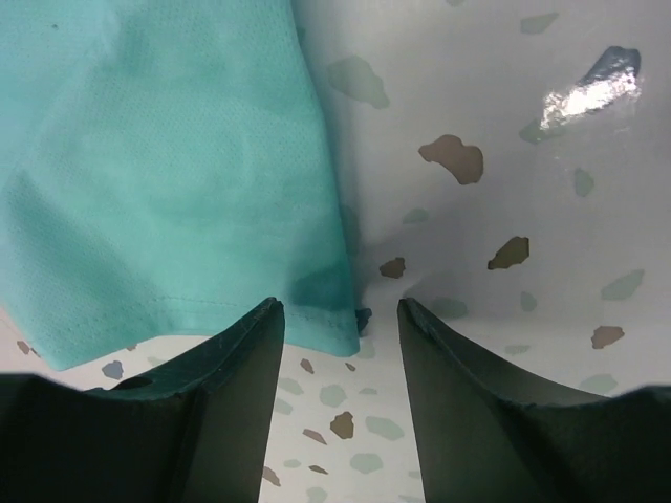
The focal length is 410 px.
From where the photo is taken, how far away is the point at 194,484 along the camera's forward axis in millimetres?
67

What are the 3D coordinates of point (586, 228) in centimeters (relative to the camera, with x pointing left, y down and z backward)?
(-7.2, -0.9, -12.1)

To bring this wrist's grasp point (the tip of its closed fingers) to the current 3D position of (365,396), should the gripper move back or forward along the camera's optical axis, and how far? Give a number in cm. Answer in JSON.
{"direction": "forward", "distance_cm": 3.2}

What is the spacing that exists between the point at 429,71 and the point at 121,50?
0.318 feet

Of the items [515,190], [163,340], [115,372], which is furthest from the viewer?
[115,372]

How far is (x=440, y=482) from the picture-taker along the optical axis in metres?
0.089

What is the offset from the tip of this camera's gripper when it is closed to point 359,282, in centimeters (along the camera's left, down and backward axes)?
(-0.7, -0.9, -0.2)

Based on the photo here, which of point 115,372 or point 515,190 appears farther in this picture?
point 115,372

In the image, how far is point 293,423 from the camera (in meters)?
0.205

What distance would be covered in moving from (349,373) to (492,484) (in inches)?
4.53

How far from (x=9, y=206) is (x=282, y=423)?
0.509 feet

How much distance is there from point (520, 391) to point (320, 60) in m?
0.099

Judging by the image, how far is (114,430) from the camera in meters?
0.047

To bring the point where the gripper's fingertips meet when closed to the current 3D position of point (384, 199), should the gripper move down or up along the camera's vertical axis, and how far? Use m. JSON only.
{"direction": "up", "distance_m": 0.037}

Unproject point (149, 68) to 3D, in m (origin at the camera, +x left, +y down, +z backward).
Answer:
(0.062, -0.060, -0.130)

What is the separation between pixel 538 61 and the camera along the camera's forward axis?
10.3cm

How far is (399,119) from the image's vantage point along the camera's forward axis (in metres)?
0.119

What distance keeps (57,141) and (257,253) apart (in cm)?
8.7

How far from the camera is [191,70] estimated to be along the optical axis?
127mm

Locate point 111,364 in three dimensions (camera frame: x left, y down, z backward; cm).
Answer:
(12.5, 5.7, -22.0)

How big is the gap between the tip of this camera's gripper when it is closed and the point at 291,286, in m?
0.021

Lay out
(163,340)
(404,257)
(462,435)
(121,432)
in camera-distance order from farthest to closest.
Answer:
(163,340)
(404,257)
(462,435)
(121,432)

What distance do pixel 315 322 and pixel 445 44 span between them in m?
0.103

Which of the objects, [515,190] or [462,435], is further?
[515,190]

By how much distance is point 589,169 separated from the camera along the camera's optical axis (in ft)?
0.370

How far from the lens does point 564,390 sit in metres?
0.071
